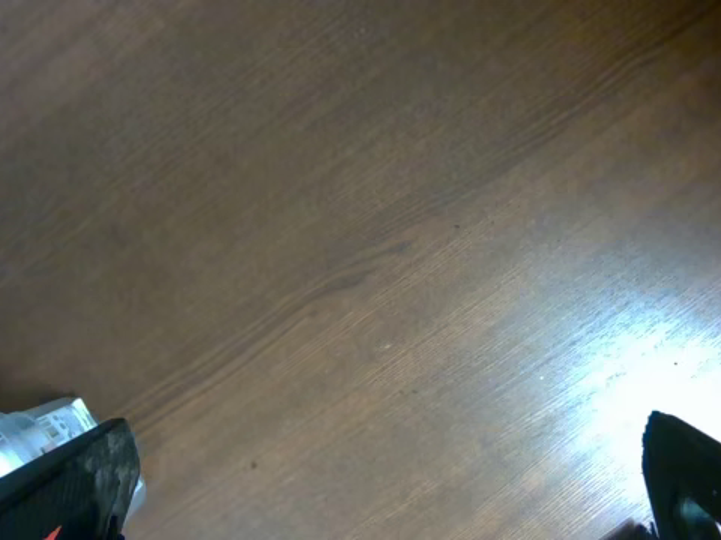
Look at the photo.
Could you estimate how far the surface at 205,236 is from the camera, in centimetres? 41.8 centimetres
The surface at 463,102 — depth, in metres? 0.413 metres
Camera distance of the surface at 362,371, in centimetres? 41.7 centimetres
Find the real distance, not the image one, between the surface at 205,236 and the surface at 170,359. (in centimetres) 10.9 centimetres
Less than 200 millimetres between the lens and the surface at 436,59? No
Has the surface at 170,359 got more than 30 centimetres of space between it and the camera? Yes
